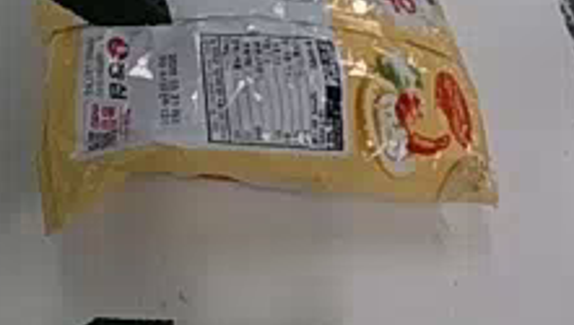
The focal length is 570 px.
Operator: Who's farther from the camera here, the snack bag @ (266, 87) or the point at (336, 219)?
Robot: The point at (336, 219)
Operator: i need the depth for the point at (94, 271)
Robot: 24.5 cm
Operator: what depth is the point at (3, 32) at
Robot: 27.2 cm
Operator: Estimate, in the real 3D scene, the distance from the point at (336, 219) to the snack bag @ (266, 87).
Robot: 9.1 cm
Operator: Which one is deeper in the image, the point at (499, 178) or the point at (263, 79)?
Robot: The point at (499, 178)
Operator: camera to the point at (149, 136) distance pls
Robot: 23.5 cm
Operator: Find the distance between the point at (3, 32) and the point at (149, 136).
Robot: 9.3 cm
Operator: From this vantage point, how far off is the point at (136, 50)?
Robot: 25.6 cm
